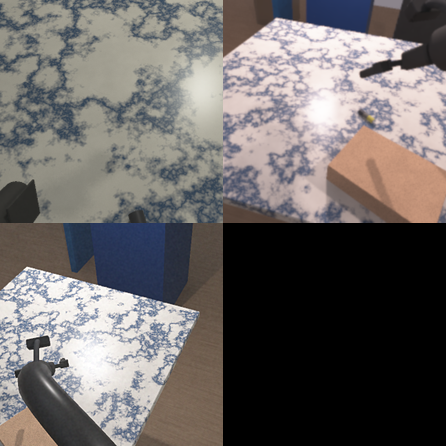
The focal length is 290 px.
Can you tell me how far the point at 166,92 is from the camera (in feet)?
1.133

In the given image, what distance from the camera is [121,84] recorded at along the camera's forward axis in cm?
36.1

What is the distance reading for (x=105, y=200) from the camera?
28.3 cm

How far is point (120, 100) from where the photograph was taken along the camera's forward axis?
13.70 inches

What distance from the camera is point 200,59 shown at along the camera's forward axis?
367mm

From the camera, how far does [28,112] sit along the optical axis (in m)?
0.355

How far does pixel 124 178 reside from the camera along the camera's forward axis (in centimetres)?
29.2

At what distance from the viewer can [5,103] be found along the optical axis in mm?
366

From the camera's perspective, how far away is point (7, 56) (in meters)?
0.409
